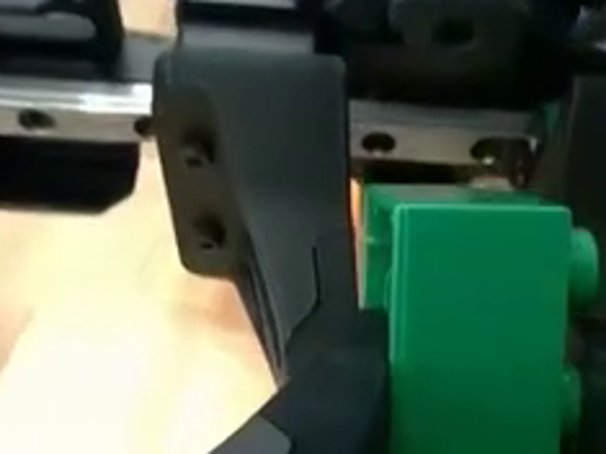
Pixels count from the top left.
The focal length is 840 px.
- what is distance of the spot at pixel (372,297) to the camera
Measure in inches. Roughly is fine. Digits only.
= 4
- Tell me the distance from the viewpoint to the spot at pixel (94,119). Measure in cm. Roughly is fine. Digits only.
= 15
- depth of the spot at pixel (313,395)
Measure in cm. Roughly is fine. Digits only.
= 8
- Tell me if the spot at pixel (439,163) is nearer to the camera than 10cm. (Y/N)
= N
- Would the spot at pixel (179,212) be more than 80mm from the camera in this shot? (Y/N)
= Y
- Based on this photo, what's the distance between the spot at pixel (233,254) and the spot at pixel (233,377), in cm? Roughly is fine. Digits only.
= 32
